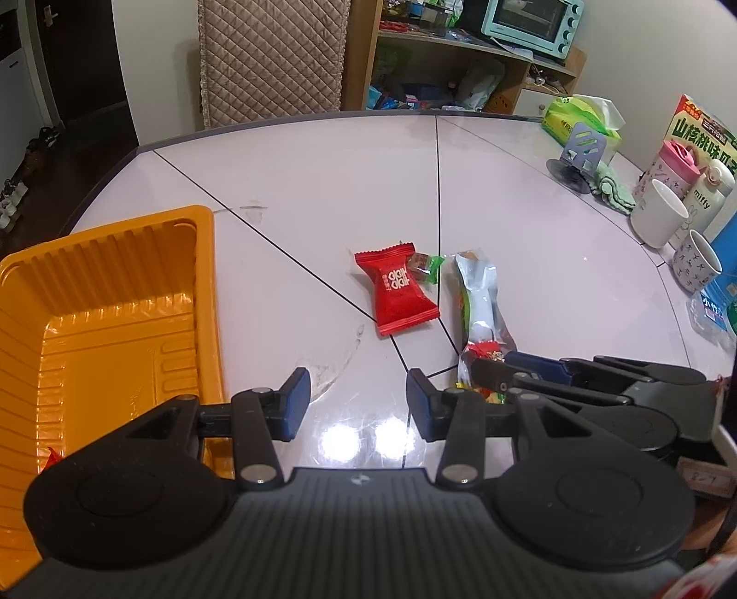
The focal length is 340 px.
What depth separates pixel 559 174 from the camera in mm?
464

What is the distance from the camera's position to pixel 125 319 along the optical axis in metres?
0.237

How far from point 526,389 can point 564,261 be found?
254 millimetres

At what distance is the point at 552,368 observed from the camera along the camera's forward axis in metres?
0.189

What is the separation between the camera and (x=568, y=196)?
0.433m

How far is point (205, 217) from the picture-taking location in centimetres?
22.2

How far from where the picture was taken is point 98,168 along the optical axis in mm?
1468

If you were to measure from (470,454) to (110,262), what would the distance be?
272 mm

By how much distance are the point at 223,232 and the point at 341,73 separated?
2.840 ft

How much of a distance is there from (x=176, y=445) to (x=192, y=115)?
1.363 metres

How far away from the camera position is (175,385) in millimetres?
214

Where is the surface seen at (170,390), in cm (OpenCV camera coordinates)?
(-13.6, 7.1, 21.2)

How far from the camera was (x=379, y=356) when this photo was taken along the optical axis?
0.254m

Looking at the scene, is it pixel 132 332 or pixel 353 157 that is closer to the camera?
pixel 132 332

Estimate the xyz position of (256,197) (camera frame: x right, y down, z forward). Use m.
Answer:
(-0.108, -0.098, 0.339)

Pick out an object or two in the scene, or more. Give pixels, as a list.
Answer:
- dark door [83, 55]

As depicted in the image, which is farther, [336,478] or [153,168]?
[153,168]

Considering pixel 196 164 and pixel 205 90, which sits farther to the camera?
pixel 205 90
